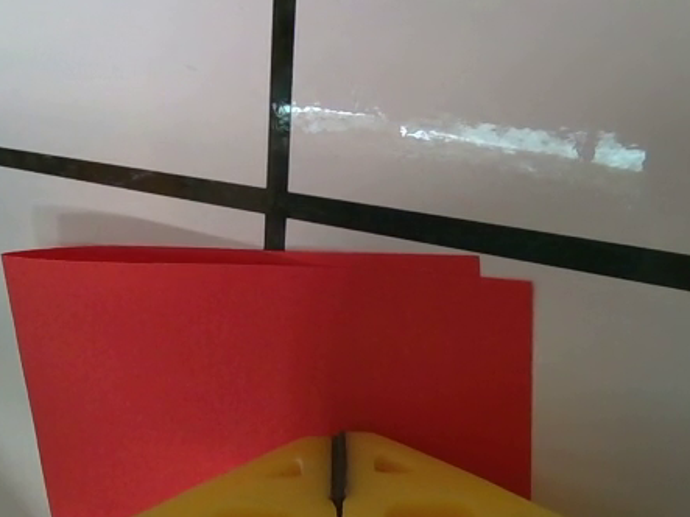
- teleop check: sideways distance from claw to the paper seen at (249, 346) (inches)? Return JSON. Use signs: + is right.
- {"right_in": -0.6}
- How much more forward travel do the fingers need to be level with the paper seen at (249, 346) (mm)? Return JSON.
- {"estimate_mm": 12}
